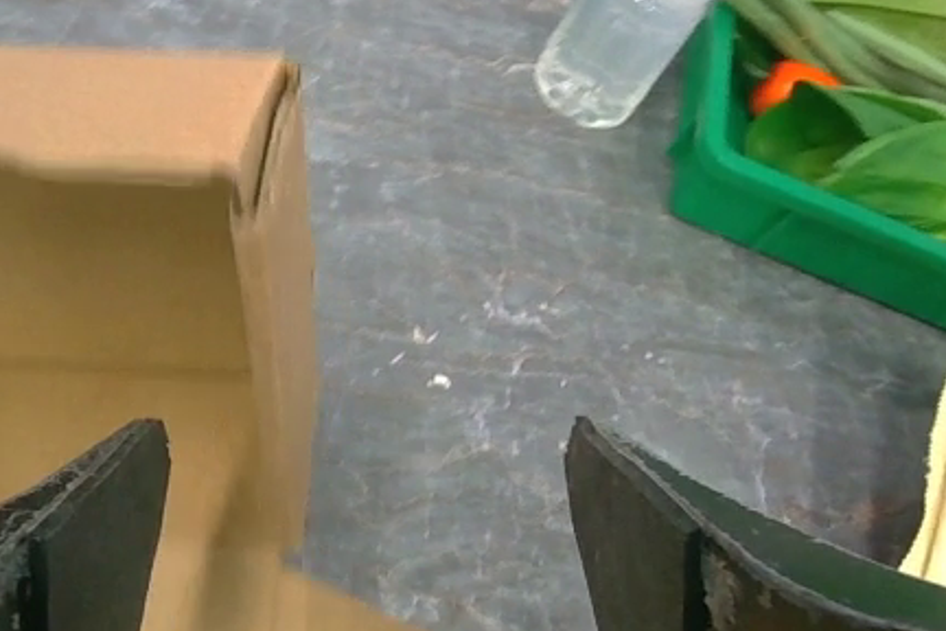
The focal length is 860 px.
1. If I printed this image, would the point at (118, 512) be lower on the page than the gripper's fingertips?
Yes
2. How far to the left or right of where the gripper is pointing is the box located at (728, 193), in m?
Right: 0.195 m
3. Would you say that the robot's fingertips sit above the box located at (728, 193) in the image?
No
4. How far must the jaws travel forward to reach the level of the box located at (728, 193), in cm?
Approximately 26.9 cm
